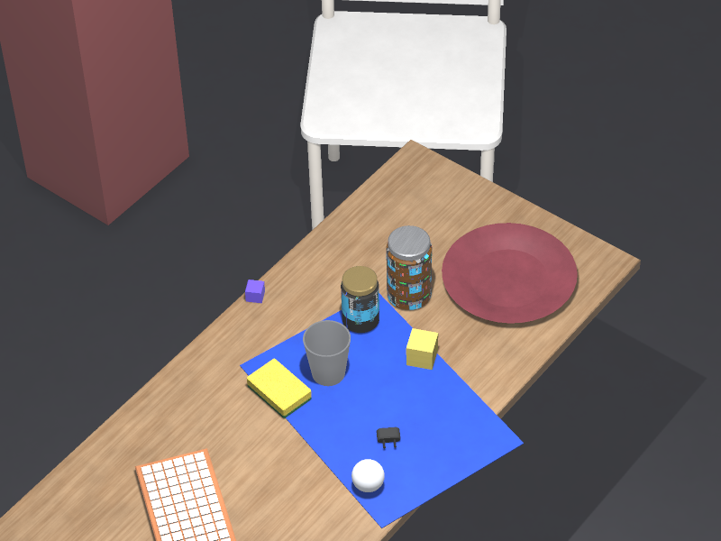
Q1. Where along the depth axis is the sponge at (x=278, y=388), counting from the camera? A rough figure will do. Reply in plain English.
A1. Its depth is about 3.6 m.

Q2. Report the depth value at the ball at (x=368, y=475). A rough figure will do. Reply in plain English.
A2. 3.5 m, roughly.

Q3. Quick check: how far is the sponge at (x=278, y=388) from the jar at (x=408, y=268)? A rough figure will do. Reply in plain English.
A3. 0.3 m or so.

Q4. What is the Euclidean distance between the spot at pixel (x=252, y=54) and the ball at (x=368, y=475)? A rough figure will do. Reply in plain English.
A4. Estimated: 2.0 m.

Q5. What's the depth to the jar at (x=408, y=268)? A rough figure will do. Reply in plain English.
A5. 3.7 m, roughly.

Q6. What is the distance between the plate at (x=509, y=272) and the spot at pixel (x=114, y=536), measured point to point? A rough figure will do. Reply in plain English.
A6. I'd say 0.9 m.

